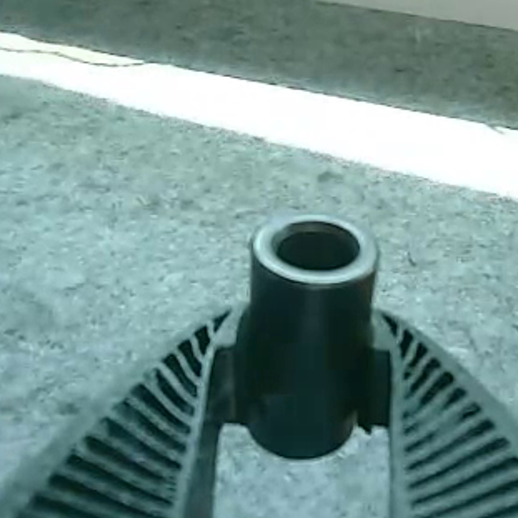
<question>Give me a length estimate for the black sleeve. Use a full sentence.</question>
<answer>The longest visible dimension of the black sleeve is 0.040 metres.</answer>
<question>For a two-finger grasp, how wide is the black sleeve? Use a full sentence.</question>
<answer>A grasp on the black sleeve requires a jaw opening of about 0.019 metres.</answer>
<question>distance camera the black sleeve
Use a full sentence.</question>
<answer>Along the camera's viewing axis, the black sleeve is 0.110 metres out.</answer>
